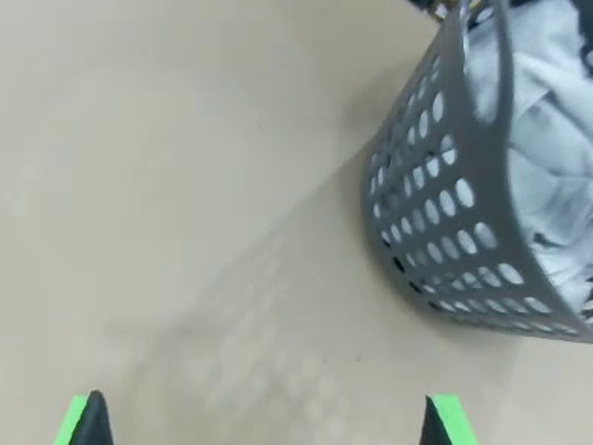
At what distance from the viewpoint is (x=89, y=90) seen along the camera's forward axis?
0.400 meters

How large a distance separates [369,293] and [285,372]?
0.089 metres

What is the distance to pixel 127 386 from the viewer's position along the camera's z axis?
0.358 metres

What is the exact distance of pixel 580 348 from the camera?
46.3 centimetres

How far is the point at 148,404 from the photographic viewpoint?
35.9 cm

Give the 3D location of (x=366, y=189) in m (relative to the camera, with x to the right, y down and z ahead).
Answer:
(0.052, -0.024, 0.405)

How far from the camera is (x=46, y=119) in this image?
38.7 centimetres

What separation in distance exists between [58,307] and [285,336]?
0.540 ft

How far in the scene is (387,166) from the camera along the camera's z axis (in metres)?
0.354

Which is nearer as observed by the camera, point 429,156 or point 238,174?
point 429,156

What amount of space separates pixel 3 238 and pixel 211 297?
0.519 feet

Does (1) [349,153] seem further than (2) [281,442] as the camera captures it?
Yes

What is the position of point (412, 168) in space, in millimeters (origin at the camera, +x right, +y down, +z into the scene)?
(66, -31, 310)

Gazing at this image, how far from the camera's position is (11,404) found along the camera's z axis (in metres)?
0.333

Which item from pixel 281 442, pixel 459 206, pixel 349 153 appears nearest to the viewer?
pixel 459 206

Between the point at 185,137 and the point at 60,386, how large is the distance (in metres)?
0.204

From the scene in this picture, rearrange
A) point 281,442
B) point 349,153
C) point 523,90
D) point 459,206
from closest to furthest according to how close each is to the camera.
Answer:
point 459,206
point 523,90
point 281,442
point 349,153

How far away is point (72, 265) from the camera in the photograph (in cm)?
36.8

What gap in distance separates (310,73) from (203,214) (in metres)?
0.151

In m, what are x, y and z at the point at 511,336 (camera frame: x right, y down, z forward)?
(0.186, 0.096, 0.445)

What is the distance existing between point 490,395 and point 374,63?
30.1cm

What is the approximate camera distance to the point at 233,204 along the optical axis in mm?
408

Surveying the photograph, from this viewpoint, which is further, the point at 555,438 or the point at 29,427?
the point at 555,438
